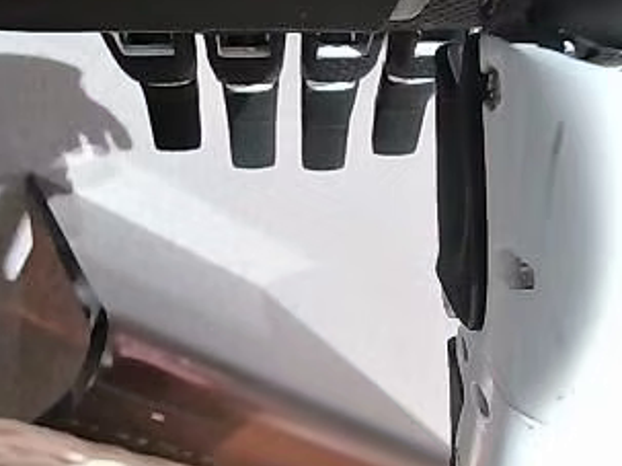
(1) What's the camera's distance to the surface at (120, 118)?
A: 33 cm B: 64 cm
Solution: B: 64 cm
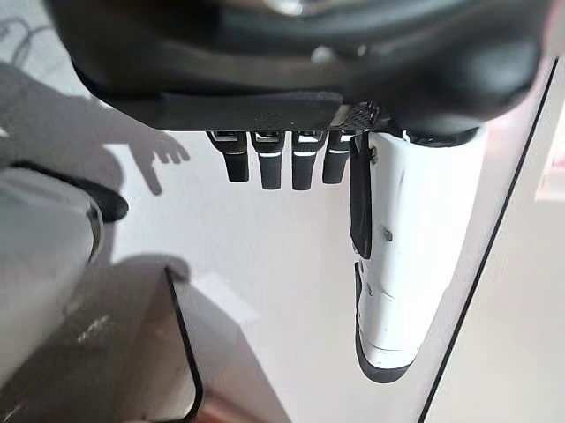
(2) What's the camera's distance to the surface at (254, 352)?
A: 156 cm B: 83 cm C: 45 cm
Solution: B: 83 cm
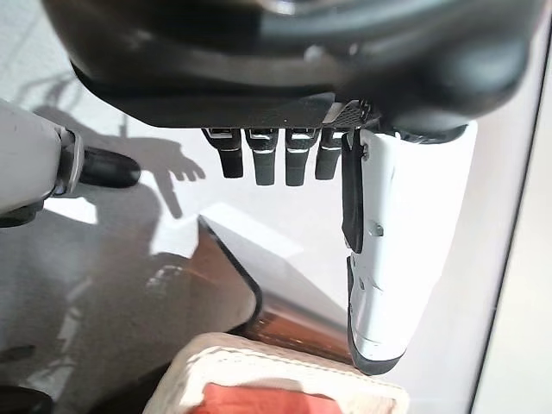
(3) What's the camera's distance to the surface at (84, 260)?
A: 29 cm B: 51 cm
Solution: B: 51 cm
